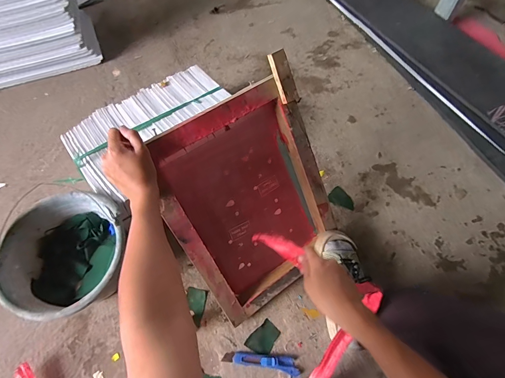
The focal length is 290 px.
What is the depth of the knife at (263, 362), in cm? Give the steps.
Edge pixels: (224, 354), (301, 372)
Actual span parallel to the image plane ≈ 16.1 cm
Apparent span = √((301 - 224)² + (372 - 354)²) = 79 px
Distance = focal length · actual span / apparent span = 290 · 16.1 / 79 = 59.1 cm
